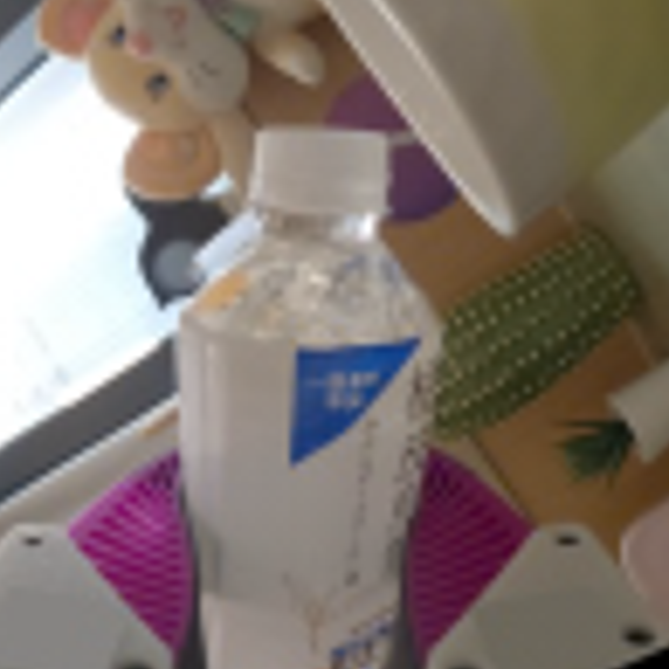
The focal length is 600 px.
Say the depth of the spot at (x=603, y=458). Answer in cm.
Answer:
approx. 38.7cm
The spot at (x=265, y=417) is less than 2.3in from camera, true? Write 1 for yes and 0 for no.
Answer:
0
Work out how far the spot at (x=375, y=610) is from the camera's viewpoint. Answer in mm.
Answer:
approx. 123mm
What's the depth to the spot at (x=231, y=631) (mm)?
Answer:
approx. 123mm
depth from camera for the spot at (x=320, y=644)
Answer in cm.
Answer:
approx. 12.2cm
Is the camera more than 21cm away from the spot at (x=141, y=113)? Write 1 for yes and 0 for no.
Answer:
1
